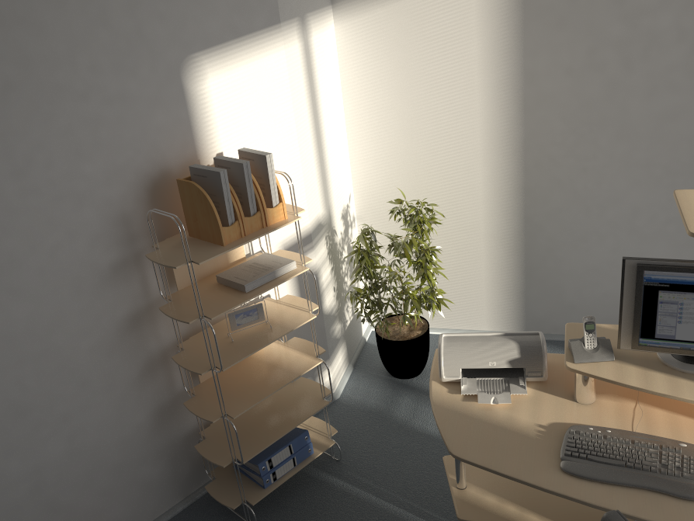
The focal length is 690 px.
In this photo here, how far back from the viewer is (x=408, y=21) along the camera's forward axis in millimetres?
3855

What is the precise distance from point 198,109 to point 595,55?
2113mm

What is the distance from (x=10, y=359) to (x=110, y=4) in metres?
1.42

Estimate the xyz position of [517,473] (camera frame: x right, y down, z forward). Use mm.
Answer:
(582, 726, 2360)

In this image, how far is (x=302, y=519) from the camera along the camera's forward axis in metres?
3.26

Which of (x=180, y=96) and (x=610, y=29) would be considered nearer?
(x=180, y=96)

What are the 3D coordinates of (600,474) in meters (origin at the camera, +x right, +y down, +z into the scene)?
(0.84, 0.71, 2.29)

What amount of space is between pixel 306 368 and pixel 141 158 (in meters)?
1.23

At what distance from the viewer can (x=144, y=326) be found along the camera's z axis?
3.05 m

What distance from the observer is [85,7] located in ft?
8.42

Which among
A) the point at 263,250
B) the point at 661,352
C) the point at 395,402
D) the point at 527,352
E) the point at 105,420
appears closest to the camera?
the point at 661,352

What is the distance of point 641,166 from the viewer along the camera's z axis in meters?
3.84

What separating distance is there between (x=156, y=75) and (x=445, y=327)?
8.56 ft

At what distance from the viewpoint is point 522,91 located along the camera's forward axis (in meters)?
3.85

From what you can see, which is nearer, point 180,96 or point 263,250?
point 180,96

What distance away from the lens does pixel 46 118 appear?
8.35ft

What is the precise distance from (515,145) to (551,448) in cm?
204

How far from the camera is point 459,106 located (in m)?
3.98

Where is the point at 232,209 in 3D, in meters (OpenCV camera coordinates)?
(-0.47, -0.21, 2.82)

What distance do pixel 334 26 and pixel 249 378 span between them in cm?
208

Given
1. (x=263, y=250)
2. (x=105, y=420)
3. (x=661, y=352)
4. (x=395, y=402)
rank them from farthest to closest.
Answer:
(x=395, y=402), (x=263, y=250), (x=105, y=420), (x=661, y=352)

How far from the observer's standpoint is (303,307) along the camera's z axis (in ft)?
10.9

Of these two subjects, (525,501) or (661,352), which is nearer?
(661,352)
